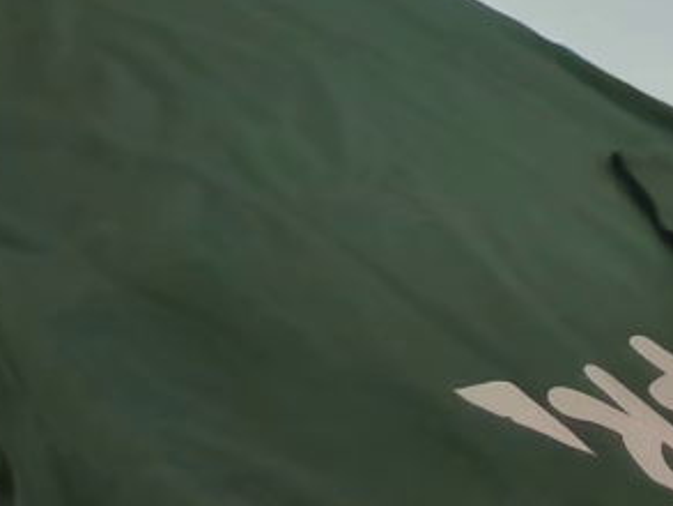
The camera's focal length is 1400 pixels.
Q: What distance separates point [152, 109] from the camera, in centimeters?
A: 44.7 cm
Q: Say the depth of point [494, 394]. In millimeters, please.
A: 387 mm
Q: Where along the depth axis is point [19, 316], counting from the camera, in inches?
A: 11.1 in
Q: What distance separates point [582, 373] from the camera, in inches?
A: 16.3 in
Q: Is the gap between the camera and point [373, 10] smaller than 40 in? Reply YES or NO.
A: YES
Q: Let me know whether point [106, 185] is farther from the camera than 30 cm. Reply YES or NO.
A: YES
